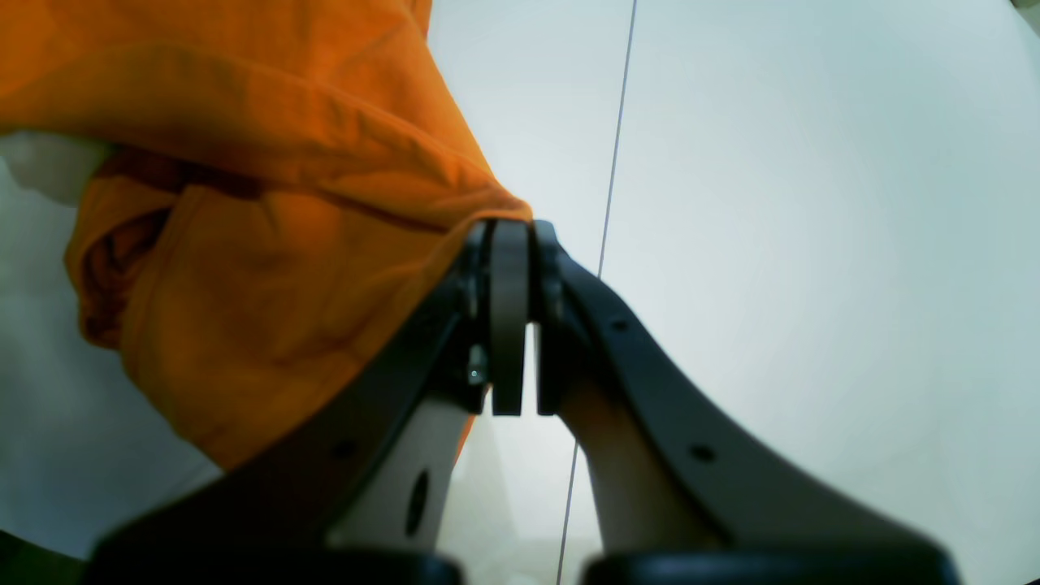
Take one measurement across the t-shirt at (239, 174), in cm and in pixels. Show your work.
Real size ≈ 16.4 cm
Opposite edges: (65, 258), (442, 77)
Size in pixels = √((442 − 65)² + (258 − 77)²) = 418 px
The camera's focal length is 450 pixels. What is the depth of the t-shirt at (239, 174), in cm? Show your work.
Distance = focal length × real size ÷ size in pixels = 450 × 16.4 ÷ 418 = 17.7 cm
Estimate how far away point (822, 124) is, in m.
0.268
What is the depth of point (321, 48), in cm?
18.8
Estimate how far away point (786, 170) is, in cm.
26.2
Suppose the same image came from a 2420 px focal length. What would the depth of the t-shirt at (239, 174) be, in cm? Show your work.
Distance = focal length × real size ÷ size in pixels = 2420 × 16.4 ÷ 418 = 94.9 cm
